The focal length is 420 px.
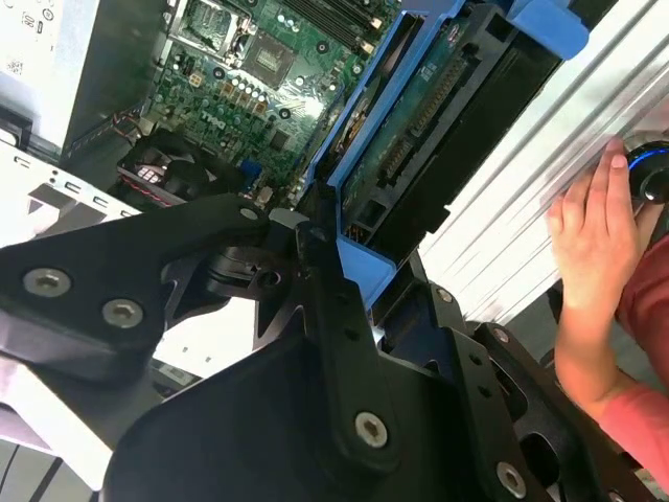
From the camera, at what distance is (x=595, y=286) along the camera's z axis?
48.8 centimetres

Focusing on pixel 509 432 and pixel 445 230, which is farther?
pixel 445 230

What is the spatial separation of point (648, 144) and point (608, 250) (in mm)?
115

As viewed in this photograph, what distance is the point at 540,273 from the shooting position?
54.8 centimetres

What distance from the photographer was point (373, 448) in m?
0.06

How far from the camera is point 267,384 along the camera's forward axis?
0.07 m

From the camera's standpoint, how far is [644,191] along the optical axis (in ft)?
1.38

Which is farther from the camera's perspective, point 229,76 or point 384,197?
point 229,76

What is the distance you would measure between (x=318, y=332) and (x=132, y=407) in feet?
0.11

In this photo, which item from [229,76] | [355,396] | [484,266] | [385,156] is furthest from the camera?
[484,266]

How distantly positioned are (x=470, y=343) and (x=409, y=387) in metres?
0.02

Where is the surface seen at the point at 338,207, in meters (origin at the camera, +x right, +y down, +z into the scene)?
(0.002, -0.014, 0.140)

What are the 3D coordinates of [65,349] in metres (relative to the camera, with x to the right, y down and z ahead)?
(-0.039, 0.015, 0.061)

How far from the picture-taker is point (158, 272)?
0.08 m

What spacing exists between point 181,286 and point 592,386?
26.61 inches

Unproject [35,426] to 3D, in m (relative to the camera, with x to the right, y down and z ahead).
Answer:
(-0.047, 0.028, 0.065)

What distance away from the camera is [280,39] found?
0.39 m

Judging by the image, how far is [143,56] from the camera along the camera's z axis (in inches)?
14.70

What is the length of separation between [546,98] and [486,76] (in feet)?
1.25

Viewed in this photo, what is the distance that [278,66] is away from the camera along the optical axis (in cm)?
40.1

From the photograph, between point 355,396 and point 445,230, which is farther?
point 445,230

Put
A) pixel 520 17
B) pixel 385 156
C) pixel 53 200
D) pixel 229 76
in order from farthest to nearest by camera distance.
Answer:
1. pixel 229 76
2. pixel 53 200
3. pixel 385 156
4. pixel 520 17
